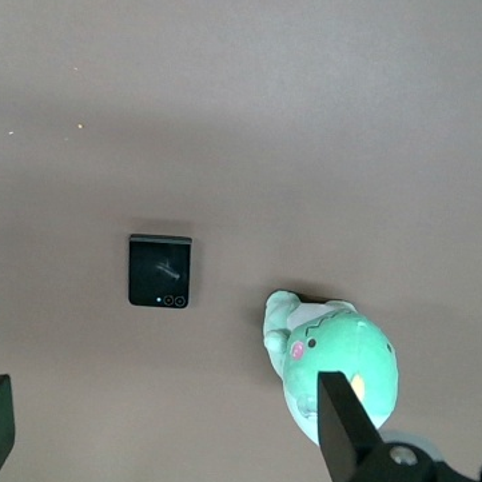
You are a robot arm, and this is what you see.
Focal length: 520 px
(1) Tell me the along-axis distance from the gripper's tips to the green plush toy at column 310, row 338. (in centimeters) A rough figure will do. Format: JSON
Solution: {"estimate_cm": 29}
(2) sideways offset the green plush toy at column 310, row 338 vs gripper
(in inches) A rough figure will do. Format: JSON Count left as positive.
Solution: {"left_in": -4}
